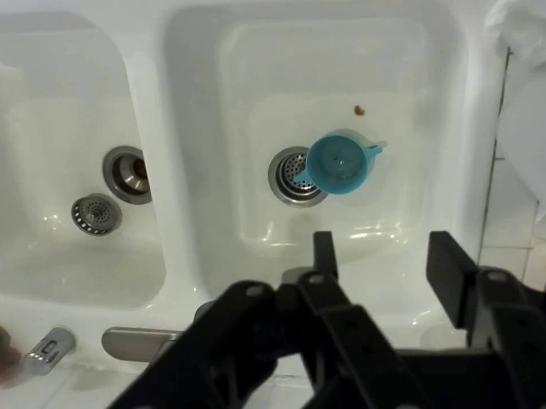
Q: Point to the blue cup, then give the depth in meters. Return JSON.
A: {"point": [338, 164], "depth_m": 0.667}
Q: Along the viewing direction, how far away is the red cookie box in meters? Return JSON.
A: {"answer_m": null}
